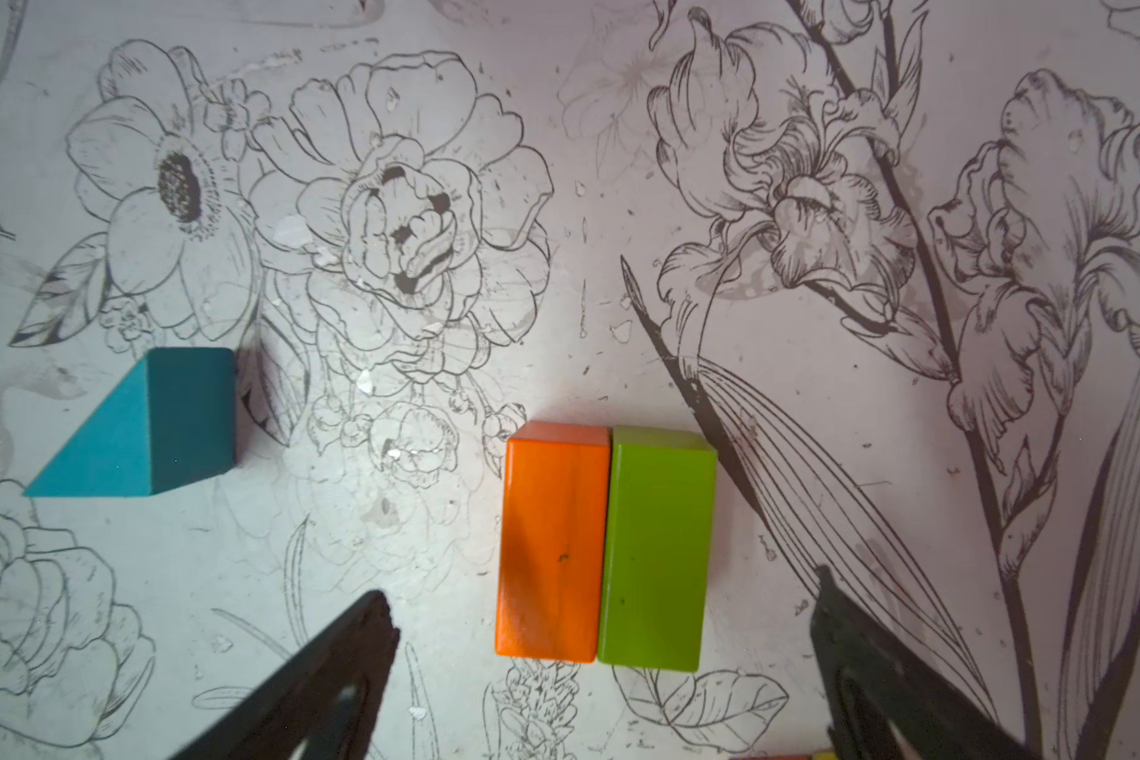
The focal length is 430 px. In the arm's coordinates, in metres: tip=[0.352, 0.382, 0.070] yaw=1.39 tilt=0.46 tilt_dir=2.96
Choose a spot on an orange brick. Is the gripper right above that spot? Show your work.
Orange brick: pixel (552, 537)
Going straight down, the gripper lands at: (602, 558)
Error right in the image: about -0.014 m
Error up in the image: about 0.006 m
Image right, in the arm's axes = (cos(yaw), sin(yaw)) = (cos(1.39), sin(1.39)) = (0.180, 0.984)
Image up, in the arm's axes = (-sin(yaw), cos(yaw)) = (-0.984, 0.180)
Move = error right * image right + error up * image up = -0.014 * (0.180, 0.984) + 0.006 * (-0.984, 0.180) = (-0.008, -0.013) m
Target = tip + move = (0.352, 0.382) + (-0.008, -0.013) = (0.344, 0.369) m
Distance to move = sqrt((-0.008)^2 + (-0.013)^2) = 0.015 m
Lined up (within 0.02 m)? 0.015 < 0.02, so yes
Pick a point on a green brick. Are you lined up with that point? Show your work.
Green brick: pixel (657, 547)
Going straight down, the gripper lands at: (602, 558)
Error right in the image: about 0.016 m
Error up in the image: about 0.003 m
Image right, in the arm's axes = (cos(yaw), sin(yaw)) = (cos(1.39), sin(1.39)) = (0.180, 0.984)
Image up, in the arm's axes = (-sin(yaw), cos(yaw)) = (-0.984, 0.180)
Move = error right * image right + error up * image up = 0.016 * (0.180, 0.984) + 0.003 * (-0.984, 0.180) = (0.000, 0.016) m
Target = tip + move = (0.352, 0.382) + (0.000, 0.016) = (0.352, 0.398) m
Distance to move = sqrt(0.000^2 + 0.016^2) = 0.016 m
Lined up (within 0.02 m)? 0.016 < 0.02, so yes
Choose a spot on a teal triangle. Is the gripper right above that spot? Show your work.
Teal triangle: pixel (141, 426)
Going straight down, the gripper lands at: (602, 558)
Error right in the image: about -0.134 m
Error up in the image: about 0.033 m
Image right, in the arm's axes = (cos(yaw), sin(yaw)) = (cos(1.39), sin(1.39)) = (0.180, 0.984)
Image up, in the arm's axes = (-sin(yaw), cos(yaw)) = (-0.984, 0.180)
Move = error right * image right + error up * image up = -0.134 * (0.180, 0.984) + 0.033 * (-0.984, 0.180) = (-0.057, -0.126) m
Target = tip + move = (0.352, 0.382) + (-0.057, -0.126) = (0.295, 0.256) m
Distance to move = sqrt((-0.057)^2 + (-0.126)^2) = 0.138 m
Lined up (within 0.02 m)? 0.138 >= 0.02, so no
